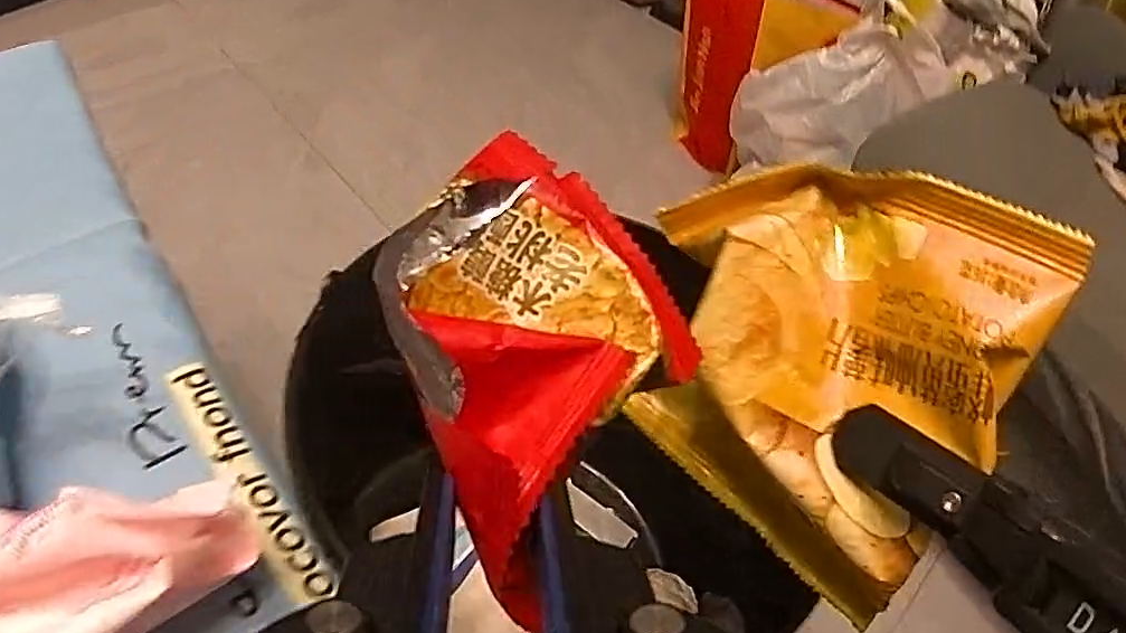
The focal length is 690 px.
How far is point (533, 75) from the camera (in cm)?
132.0
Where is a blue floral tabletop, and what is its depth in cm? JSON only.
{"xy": [105, 182], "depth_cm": 29.9}
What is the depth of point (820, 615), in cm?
63.1
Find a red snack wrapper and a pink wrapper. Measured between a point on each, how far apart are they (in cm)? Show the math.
Red snack wrapper: pixel (530, 361), depth ≈ 11.8 cm
Pink wrapper: pixel (72, 597), depth ≈ 12.3 cm
Gap in the image plane ≈ 11.4 cm
Depth gap = 12.3 - 11.8 = 0.5 cm
Total distance = √(gap in the image plane² + depth gap²) = √(11.4² + 0.5²) = 11.4 cm
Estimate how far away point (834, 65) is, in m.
0.766
